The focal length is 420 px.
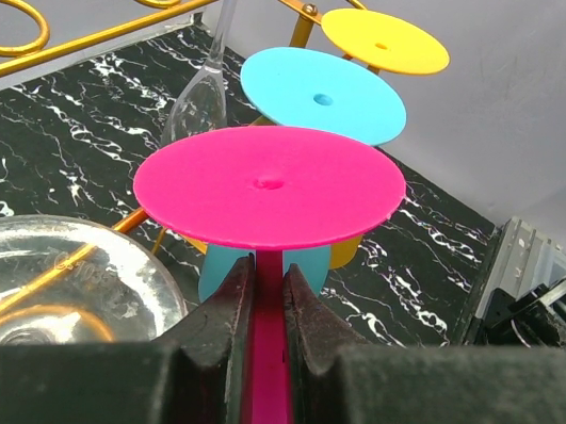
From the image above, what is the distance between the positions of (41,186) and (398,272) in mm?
480

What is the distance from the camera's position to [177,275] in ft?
1.59

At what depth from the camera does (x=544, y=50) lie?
1.942ft

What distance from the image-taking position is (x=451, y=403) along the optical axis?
0.102 feet

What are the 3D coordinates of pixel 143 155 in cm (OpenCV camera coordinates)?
(-19.7, -8.0, 58.7)

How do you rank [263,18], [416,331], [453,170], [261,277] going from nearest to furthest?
[261,277] → [416,331] → [453,170] → [263,18]

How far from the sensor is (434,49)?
0.25 metres

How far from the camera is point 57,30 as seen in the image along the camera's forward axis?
0.63 meters

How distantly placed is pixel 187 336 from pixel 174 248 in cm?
43.7

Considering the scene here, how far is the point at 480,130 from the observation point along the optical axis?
693 millimetres

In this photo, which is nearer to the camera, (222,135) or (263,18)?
(222,135)

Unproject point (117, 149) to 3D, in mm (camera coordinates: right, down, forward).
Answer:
(-230, -87, 578)

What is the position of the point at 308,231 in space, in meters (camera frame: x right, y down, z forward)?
(0.006, 0.005, 0.103)

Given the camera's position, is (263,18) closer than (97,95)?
No

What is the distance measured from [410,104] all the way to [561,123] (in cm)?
22.7

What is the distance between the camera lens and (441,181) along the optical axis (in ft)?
2.54

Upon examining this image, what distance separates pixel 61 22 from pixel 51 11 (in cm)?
2.4

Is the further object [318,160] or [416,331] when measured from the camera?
[416,331]

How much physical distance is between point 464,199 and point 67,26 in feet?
2.39

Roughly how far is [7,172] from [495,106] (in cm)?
69.9

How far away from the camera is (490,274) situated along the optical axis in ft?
2.10

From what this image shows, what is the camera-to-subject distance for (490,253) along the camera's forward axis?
67.9cm

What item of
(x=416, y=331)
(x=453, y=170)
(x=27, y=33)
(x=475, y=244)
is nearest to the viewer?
(x=416, y=331)
